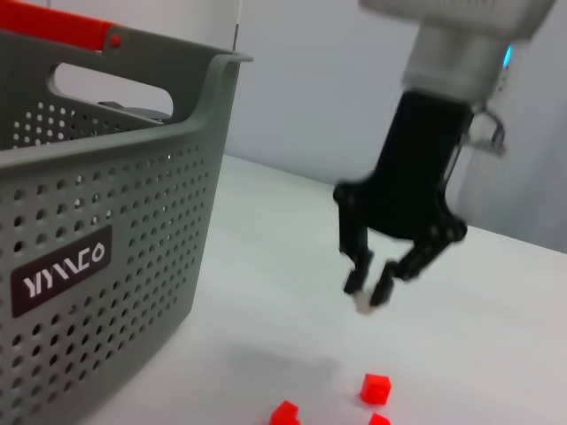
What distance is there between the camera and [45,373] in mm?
240

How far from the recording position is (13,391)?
223 millimetres

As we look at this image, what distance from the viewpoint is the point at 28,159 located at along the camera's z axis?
0.604 feet

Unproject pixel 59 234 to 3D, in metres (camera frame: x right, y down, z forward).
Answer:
(-0.088, 0.007, 0.219)

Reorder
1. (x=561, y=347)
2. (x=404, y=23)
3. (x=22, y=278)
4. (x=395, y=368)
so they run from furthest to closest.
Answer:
1. (x=404, y=23)
2. (x=561, y=347)
3. (x=395, y=368)
4. (x=22, y=278)

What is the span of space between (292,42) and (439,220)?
573mm

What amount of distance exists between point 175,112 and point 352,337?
0.219 m

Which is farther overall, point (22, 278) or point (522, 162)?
point (522, 162)

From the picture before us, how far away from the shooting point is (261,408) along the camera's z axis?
325 mm

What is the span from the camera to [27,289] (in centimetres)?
21.2

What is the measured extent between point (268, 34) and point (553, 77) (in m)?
0.416

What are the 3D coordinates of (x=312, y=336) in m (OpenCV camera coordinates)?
(0.027, 0.092, 0.414)

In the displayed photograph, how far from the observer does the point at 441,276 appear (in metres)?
0.582

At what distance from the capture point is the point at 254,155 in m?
0.904

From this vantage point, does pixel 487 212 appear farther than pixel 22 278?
Yes

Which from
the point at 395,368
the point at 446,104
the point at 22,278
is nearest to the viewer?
the point at 22,278

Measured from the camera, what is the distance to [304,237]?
61.0 cm

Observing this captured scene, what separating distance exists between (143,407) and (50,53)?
280mm

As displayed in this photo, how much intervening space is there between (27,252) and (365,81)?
692mm

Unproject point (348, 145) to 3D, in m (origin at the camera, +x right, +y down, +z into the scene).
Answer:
(0.113, -0.112, 0.858)

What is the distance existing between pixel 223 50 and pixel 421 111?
14.4 cm

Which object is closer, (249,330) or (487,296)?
(249,330)

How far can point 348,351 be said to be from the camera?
40.4 cm
